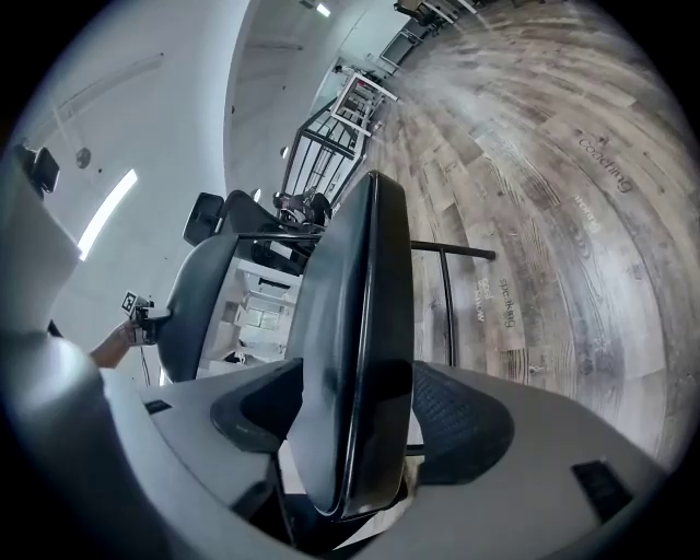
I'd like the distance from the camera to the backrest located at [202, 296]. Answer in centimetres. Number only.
37.2
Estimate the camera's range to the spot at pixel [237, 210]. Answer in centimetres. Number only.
87.3
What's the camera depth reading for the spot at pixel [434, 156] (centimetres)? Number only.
69.2
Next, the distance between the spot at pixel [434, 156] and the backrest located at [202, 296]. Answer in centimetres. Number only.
114.4
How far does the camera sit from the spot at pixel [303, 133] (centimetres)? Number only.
183.6
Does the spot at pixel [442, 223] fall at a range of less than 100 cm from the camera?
yep
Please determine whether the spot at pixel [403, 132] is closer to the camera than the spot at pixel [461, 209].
nope
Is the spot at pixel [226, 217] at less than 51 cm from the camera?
nope
